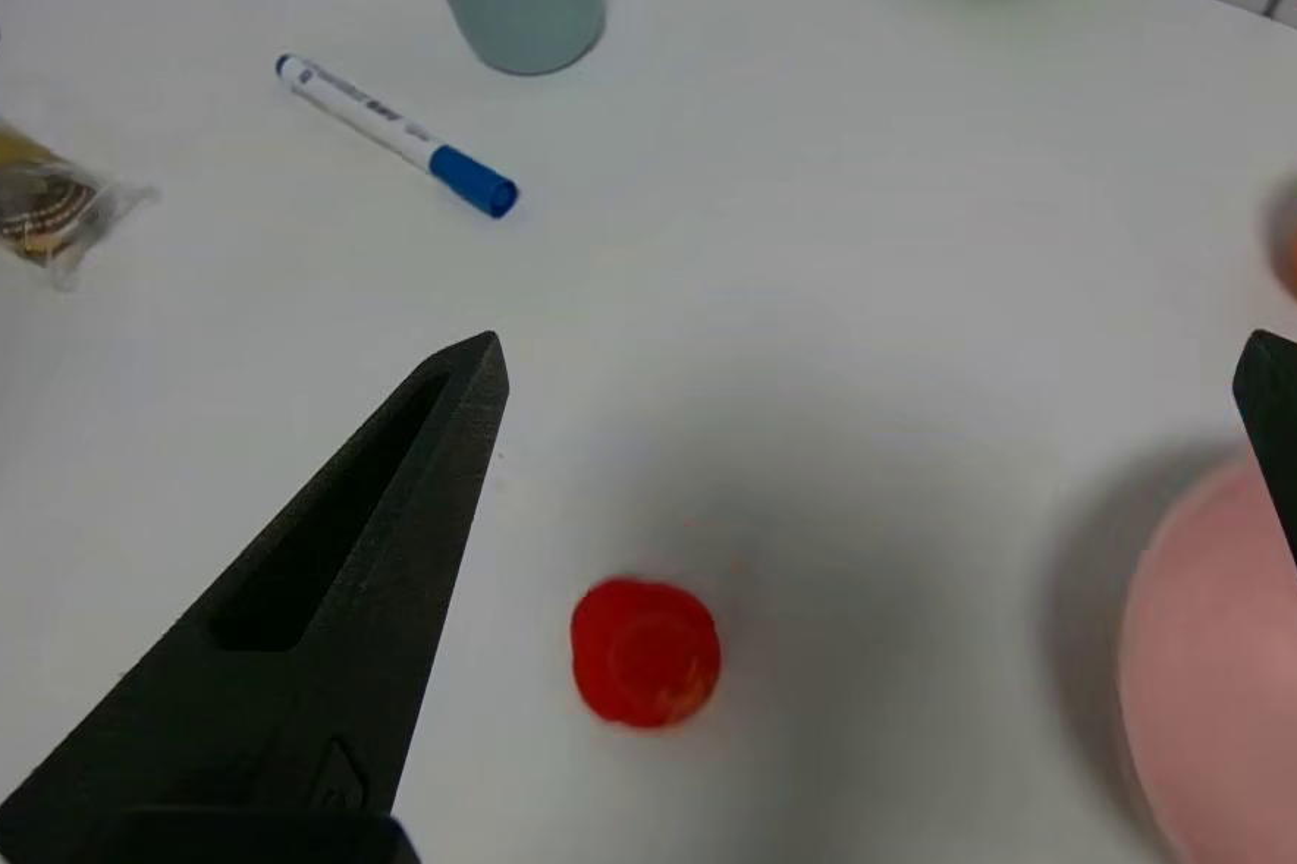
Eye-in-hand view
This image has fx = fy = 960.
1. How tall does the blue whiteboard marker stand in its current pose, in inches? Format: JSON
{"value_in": 0.7}
